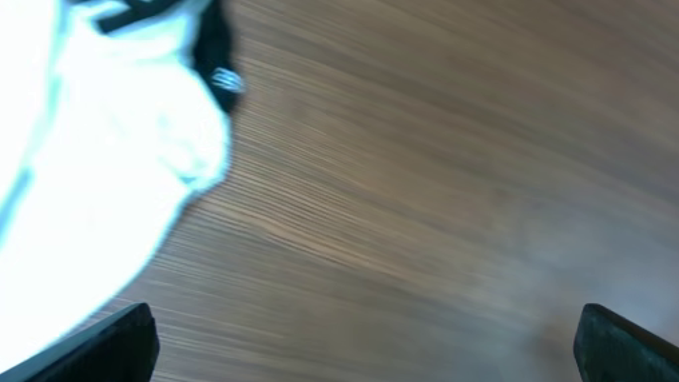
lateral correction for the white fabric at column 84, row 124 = Left.
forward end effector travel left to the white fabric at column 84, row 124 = 16.4 cm.
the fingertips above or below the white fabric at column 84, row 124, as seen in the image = Below.
